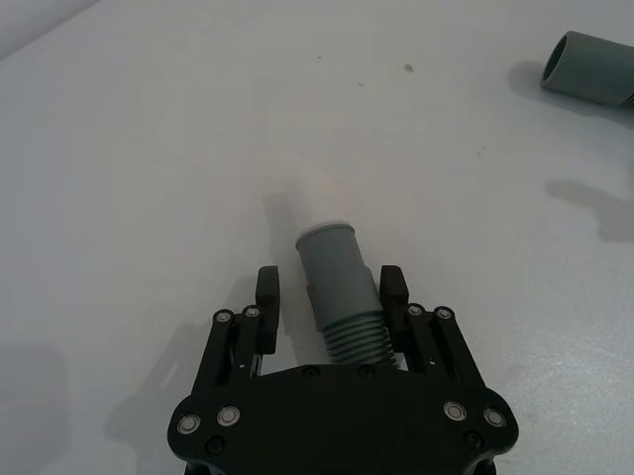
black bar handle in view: No.
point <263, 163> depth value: 18.7 cm.
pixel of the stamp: Can't see any stamp.
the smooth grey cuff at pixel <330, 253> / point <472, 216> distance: 7.0 cm.
